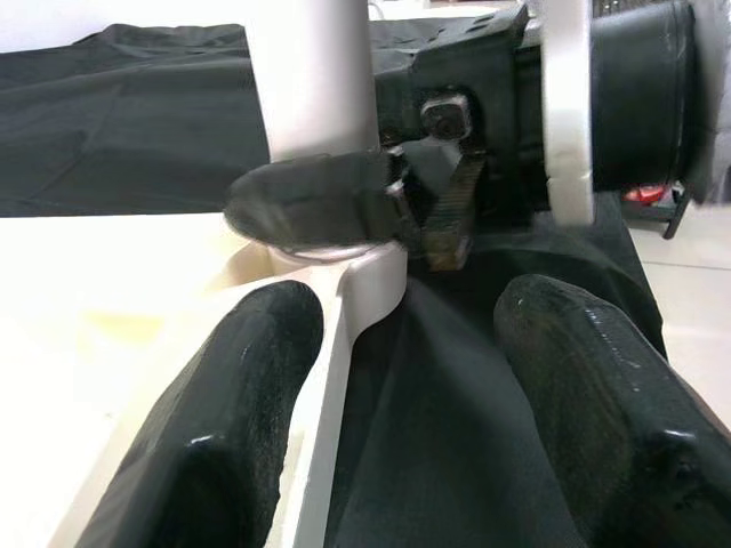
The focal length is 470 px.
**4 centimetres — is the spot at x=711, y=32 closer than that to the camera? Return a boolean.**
False

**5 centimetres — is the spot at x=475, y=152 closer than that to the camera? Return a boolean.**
False

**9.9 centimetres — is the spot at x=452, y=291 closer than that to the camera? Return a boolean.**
False

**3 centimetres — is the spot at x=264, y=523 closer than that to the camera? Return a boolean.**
False

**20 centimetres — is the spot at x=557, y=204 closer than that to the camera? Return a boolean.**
True

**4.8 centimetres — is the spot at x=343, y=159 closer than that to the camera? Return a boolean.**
False

